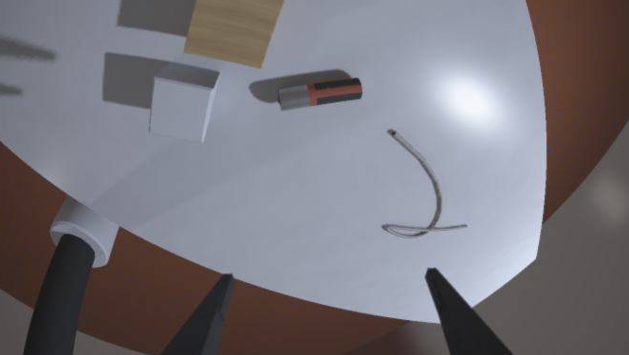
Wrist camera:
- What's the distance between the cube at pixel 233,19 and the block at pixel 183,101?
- As the crow flies, the cube at pixel 233,19 to the block at pixel 183,101 is 6.2 centimeters.
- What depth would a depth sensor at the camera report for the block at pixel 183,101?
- Seen from the camera, the block at pixel 183,101 lies at a depth of 15.1 centimeters.
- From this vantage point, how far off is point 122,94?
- As far as I can tell, point 122,94 is 17.0 centimeters from the camera.
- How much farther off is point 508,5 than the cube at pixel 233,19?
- The camera's distance to point 508,5 is greater than its distance to the cube at pixel 233,19 by 5.8 centimeters.
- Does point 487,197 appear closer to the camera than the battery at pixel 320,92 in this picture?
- No.
